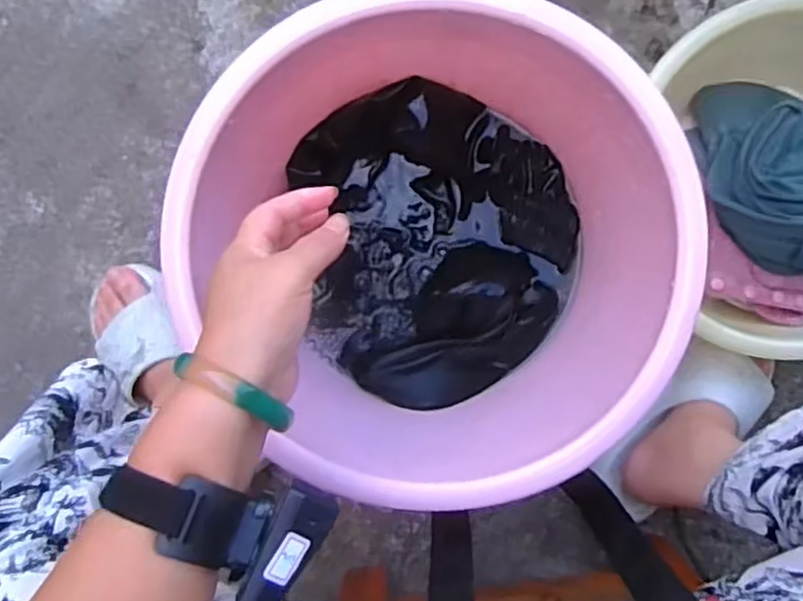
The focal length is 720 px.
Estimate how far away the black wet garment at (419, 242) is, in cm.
59.6
